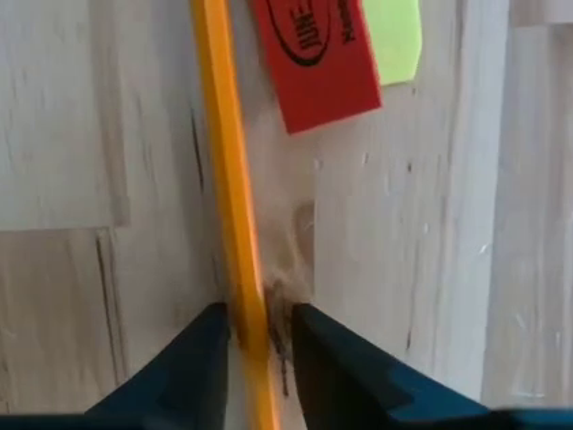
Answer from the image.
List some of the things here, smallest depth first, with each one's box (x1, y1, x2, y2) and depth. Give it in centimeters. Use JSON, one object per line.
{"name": "red eraser box", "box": [253, 0, 381, 133], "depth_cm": 8.7}
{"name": "green sticky note", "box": [362, 0, 422, 86], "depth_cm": 9.2}

